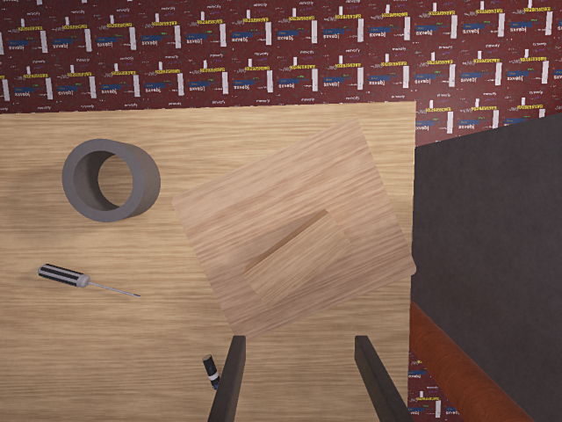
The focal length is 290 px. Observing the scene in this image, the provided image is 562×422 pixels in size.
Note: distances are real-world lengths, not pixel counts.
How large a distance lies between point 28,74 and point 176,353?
1550 millimetres

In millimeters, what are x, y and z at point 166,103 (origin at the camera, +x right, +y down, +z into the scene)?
(-519, -487, 1305)

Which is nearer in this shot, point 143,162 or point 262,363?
point 143,162

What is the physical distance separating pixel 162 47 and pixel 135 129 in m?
1.116

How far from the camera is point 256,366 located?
44.1cm

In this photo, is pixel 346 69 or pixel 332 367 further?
pixel 346 69

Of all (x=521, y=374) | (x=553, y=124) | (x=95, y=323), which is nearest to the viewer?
(x=95, y=323)

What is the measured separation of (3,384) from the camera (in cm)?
45.3

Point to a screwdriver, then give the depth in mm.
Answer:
(72, 278), 411 mm

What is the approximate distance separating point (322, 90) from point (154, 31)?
78.5 cm

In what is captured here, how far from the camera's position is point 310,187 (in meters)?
0.408

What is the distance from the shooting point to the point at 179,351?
0.441 meters

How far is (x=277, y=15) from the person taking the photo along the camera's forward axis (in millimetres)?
1253

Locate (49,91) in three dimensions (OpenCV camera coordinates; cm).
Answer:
(-105.2, -54.1, 131.0)

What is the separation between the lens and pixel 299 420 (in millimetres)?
450

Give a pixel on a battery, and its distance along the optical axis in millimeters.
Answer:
(212, 371), 429 millimeters

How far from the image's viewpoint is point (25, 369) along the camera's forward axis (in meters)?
0.450

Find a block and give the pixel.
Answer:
[297, 258]

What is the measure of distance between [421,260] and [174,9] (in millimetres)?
1486

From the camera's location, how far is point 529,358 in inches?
24.78
